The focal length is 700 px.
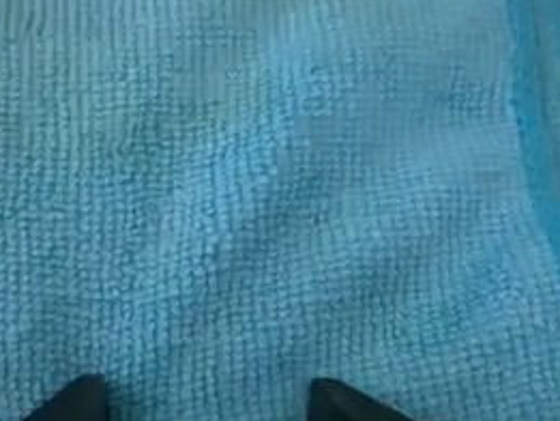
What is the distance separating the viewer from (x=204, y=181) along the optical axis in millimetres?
117

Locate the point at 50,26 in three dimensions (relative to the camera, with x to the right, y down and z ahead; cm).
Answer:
(-4.0, -3.2, 12.0)

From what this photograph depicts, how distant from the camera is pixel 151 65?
12.2cm

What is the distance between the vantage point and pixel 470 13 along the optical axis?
0.473ft

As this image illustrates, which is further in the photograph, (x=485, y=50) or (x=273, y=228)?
(x=485, y=50)

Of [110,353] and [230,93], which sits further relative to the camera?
[230,93]

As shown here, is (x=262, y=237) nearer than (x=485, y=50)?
Yes

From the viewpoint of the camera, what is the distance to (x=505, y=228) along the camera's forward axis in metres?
0.129

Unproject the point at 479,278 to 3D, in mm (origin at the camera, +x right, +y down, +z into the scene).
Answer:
(33, 12, 125)

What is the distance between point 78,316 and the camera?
4.11 inches

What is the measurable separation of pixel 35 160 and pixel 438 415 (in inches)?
3.04

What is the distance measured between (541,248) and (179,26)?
73 millimetres

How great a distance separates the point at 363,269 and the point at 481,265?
2.1 centimetres

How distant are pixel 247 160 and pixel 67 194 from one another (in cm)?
3.1

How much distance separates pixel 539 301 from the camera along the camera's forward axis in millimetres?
125

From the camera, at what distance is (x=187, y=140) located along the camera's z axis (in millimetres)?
120

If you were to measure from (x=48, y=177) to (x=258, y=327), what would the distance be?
0.138 feet

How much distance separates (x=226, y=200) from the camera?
0.116m

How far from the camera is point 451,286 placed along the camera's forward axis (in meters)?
0.123

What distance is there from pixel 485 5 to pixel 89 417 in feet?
0.355

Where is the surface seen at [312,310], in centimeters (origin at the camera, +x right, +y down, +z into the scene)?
(0.5, 1.6, 11.5)
